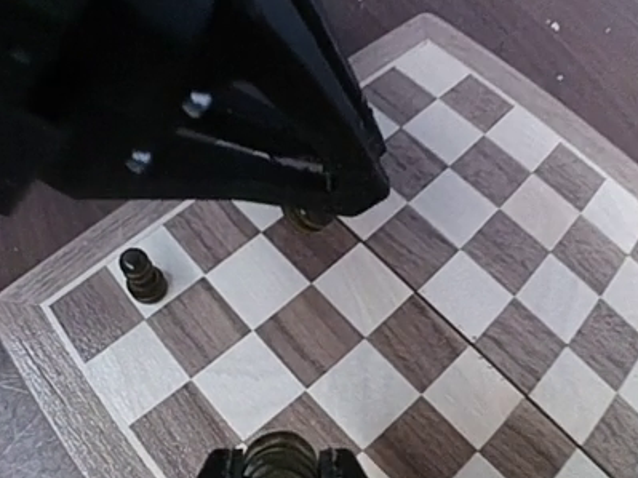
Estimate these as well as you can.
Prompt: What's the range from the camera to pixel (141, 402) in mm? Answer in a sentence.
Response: I'd estimate 189 millimetres.

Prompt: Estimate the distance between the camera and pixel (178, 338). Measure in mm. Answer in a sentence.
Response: It's 201 millimetres away.

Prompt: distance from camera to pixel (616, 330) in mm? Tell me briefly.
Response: Close to 209 millimetres.

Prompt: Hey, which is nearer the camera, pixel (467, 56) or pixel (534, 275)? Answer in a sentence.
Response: Pixel (534, 275) sits closer.

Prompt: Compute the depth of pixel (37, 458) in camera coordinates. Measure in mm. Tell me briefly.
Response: Approximately 195 millimetres.

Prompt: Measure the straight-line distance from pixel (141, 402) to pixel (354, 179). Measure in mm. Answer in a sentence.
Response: They're about 120 millimetres apart.

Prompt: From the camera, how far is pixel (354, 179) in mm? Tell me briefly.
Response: 132 millimetres from the camera.

